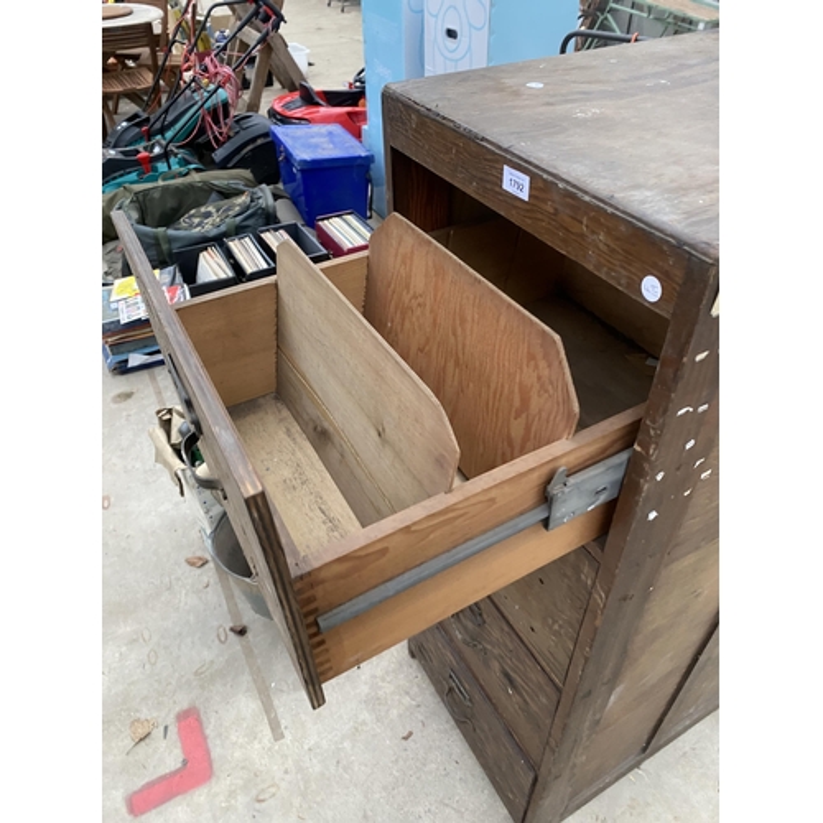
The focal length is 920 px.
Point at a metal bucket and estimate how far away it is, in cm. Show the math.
Pixel: (236, 565)
Edge pixels: (216, 527), (269, 619)
Size in pixels = √((269 − 216)² + (619 − 527)²) = 106 px
Physical size ≈ 21.2 cm
Distance = focal length × physical size / size in pixels = 920 × 21.2 / 106 = 184.0 cm
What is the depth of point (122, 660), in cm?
190.3
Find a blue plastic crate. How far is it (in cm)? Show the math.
Pixel: (323, 170)
Edge pixels: (278, 125), (367, 216)
Size in pixels = √((367 − 278)² + (216 − 125)²) = 127 px
Physical size ≈ 40.4 cm
Distance = focal length × physical size / size in pixels = 920 × 40.4 / 127 = 292.7 cm
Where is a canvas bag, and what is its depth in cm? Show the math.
Pixel: (195, 213)
Edge pixels: (130, 223), (274, 201)
Size in pixels = √((274 − 130)² + (223 − 201)²) = 146 px
Physical size ≈ 44.5 cm
Distance = focal length × physical size / size in pixels = 920 × 44.5 / 146 = 280.4 cm
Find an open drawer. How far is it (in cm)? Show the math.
Pixel: (390, 437)
Edge pixels: (163, 353), (608, 520)
Size in pixels = √((608 − 163)² + (520 − 353)²) = 475 px
Physical size ≈ 64.5 cm
Distance = focal length × physical size / size in pixels = 920 × 64.5 / 475 = 124.9 cm
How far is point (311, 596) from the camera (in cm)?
108.6
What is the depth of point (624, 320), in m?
1.521
